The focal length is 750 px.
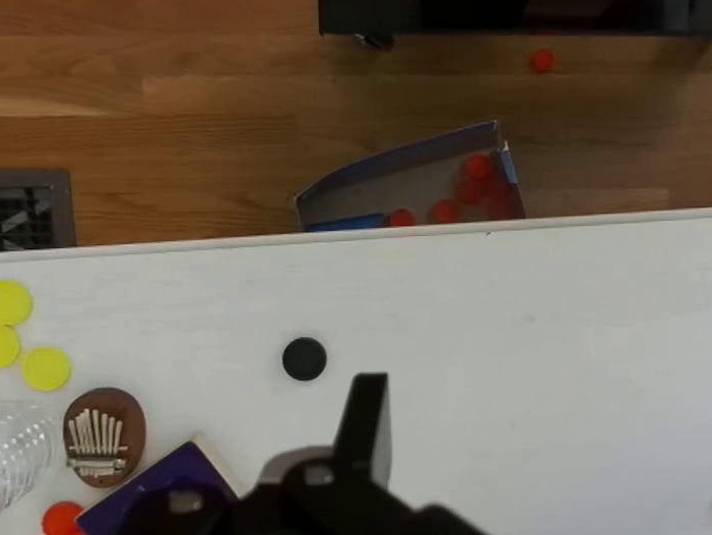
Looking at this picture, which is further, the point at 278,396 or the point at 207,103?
the point at 207,103

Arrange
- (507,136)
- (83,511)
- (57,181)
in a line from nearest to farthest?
(83,511), (507,136), (57,181)

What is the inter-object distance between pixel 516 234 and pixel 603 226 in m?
0.064

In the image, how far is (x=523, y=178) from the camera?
1147 millimetres

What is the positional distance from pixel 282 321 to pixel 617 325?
244 millimetres

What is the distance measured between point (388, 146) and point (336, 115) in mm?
91

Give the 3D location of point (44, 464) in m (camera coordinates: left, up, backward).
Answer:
(0.209, -0.134, -0.531)

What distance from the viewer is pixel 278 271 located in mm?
546

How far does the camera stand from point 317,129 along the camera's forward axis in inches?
46.07

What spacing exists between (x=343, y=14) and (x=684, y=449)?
72.3 cm

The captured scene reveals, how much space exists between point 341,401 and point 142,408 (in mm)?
144

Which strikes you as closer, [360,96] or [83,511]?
[83,511]

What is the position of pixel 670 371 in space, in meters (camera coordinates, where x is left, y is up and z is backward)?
(-0.234, -0.077, -0.527)

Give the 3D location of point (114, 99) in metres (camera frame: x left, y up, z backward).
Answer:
(0.358, 0.252, -1.198)

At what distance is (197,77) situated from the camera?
46.52 inches

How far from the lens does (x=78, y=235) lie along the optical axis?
4.019 feet

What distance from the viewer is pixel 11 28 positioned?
3.944 feet

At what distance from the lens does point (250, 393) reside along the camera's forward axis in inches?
21.87

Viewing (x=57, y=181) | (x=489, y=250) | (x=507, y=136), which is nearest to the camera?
(x=489, y=250)

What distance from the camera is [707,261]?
1.698 feet

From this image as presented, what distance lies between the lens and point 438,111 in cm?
114.8

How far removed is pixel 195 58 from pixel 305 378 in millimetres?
770

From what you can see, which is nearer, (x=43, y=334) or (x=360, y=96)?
(x=43, y=334)
